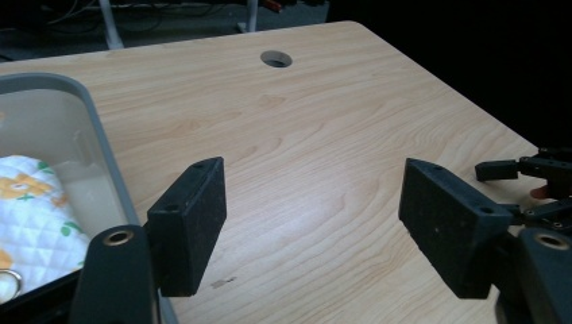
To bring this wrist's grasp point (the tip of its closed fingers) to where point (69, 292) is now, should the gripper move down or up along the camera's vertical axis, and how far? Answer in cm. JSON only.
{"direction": "down", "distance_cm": 1.9}

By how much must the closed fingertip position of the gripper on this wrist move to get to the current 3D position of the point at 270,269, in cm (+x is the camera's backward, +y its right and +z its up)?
(-12.4, -2.2, -7.9)

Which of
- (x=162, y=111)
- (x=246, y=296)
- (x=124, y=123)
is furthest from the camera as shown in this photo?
(x=162, y=111)

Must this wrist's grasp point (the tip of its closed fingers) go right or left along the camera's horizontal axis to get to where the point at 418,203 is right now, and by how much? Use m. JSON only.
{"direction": "right", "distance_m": 0.031}

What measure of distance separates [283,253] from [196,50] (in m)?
0.326

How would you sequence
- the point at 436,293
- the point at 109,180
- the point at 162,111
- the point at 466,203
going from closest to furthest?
the point at 466,203
the point at 109,180
the point at 436,293
the point at 162,111

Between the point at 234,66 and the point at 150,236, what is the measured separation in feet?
1.256

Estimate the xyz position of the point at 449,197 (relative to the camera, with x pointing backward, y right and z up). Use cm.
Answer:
(-7.5, 4.2, -0.9)

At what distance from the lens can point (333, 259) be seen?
252 mm

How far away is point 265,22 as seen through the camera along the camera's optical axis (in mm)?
2004

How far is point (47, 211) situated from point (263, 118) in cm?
22.6

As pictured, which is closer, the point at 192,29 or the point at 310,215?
the point at 310,215

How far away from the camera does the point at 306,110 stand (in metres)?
0.380

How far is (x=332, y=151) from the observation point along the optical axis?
338 mm

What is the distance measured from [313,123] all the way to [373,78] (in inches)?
6.50

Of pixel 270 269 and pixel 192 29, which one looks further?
pixel 192 29

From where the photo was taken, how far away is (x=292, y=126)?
355 mm

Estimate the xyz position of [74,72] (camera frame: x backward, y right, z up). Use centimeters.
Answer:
(-34.9, -25.4, 10.8)

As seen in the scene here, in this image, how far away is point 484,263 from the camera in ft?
0.225

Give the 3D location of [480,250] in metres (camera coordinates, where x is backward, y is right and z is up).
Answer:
(-0.068, 0.045, -0.020)

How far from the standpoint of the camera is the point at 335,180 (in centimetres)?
31.1

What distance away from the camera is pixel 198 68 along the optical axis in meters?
0.398

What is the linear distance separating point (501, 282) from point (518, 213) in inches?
10.80

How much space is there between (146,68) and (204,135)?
144 millimetres

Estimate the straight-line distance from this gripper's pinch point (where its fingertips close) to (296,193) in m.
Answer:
0.178

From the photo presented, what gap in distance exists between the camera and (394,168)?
13.35 inches

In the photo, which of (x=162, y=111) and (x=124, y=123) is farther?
(x=162, y=111)
